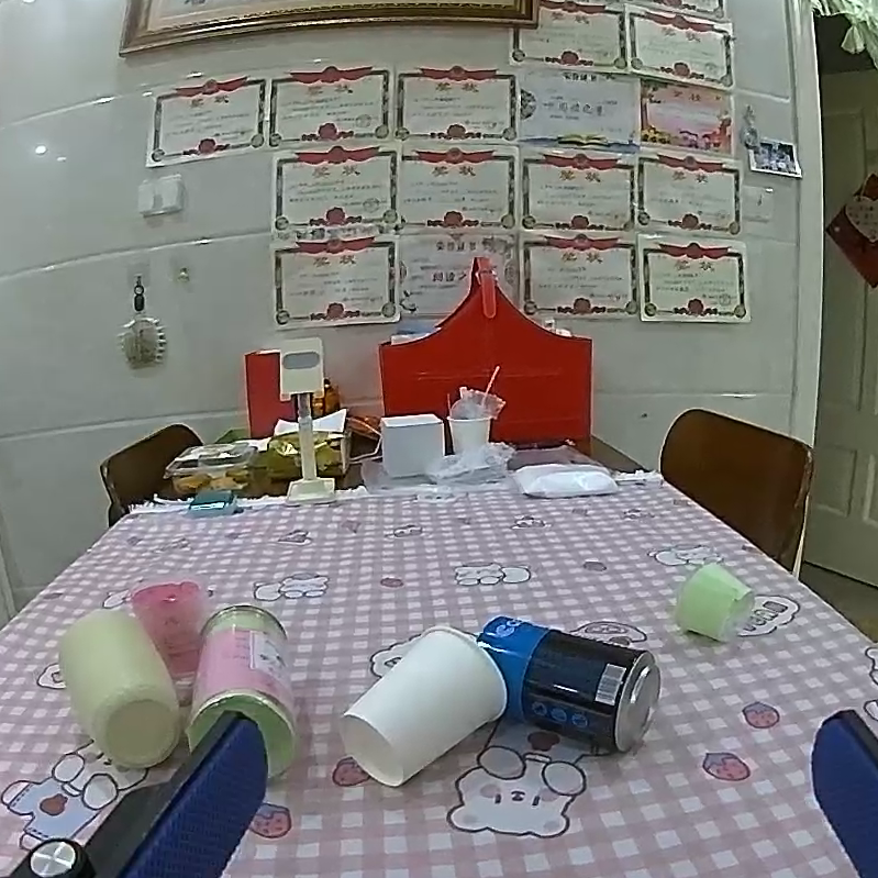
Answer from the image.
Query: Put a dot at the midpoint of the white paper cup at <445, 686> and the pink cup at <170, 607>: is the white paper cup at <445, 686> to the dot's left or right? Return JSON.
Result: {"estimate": "right"}
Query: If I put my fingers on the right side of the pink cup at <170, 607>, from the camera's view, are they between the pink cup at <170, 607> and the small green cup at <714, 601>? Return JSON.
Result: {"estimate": "yes"}
